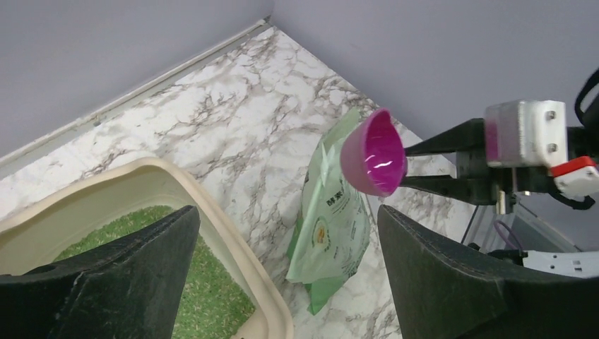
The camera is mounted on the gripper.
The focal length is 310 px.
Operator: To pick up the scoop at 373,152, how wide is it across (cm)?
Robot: 5.4 cm
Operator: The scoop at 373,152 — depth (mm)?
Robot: 252 mm
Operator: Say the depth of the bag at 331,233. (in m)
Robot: 0.427 m
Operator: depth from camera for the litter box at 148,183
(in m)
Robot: 0.484 m
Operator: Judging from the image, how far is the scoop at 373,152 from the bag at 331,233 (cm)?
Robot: 20.3 cm
